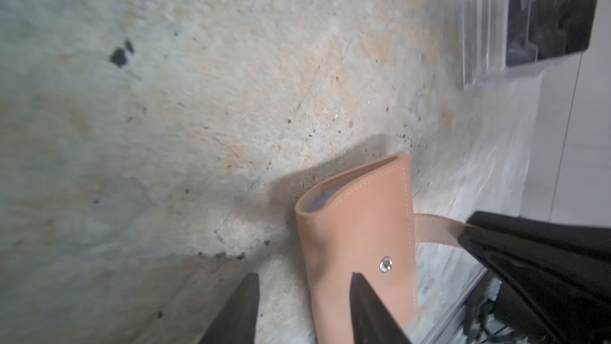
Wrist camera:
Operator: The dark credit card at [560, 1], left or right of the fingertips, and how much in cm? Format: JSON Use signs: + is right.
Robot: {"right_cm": 20.8}
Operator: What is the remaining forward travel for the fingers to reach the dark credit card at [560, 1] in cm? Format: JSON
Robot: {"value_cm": 15.4}
